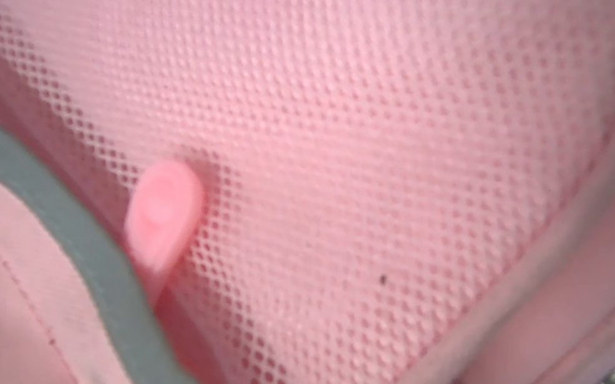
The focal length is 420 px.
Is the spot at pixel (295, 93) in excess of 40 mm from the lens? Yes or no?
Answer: Yes.
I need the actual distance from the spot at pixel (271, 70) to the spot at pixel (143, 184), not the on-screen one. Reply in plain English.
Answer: The segment joining the spot at pixel (271, 70) and the spot at pixel (143, 184) has a length of 26 mm.
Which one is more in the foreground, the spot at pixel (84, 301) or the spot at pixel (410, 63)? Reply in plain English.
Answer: Of the spot at pixel (84, 301) and the spot at pixel (410, 63), the one in front from the camera's view is the spot at pixel (410, 63).
